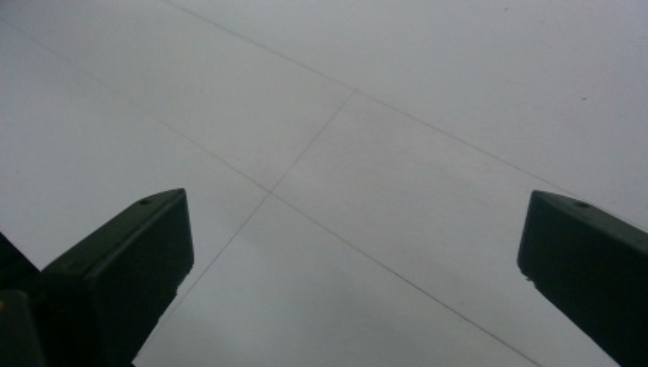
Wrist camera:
1. Who's farther from the camera here, the bare desk at (344, 153) or the spot at pixel (554, 202)?
bare desk at (344, 153)
2. Who's farther from the camera here, the spot at pixel (223, 315) or the spot at pixel (390, 132)?
spot at pixel (390, 132)
3. Who's farther from the camera here, the spot at pixel (283, 268) or the spot at pixel (353, 139)?
spot at pixel (353, 139)
4. At what distance from the camera does the spot at pixel (103, 126) appear, in inches? No need to be exact. Just the number.
9
5. what is distance of the spot at pixel (570, 55) to the camera
I need it in inches. No need to be exact. Just the number.
9
